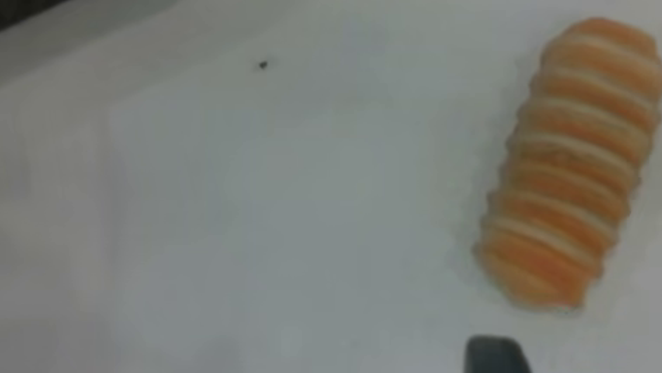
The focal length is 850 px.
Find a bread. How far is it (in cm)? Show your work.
Position in the image: (575, 179)
Opposite edges: (523, 305), (622, 25)
Apparent size = √((622 - 523)² + (305 - 25)²) = 297 px
Physical size ≈ 14.7 cm
Depth = focal length · physical size / apparent size = 850 · 14.7 / 297 = 42.1 cm
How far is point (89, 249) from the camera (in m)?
0.459
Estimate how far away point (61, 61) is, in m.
0.505
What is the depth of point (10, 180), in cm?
48.1
